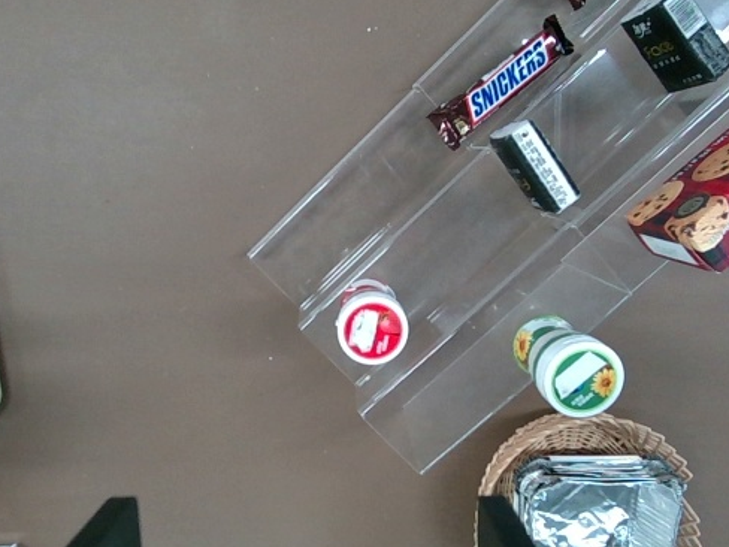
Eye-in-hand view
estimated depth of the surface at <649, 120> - 578 millimetres.
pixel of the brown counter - <133, 168>
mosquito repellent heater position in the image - Not found.
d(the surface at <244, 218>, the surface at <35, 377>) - 282 millimetres.
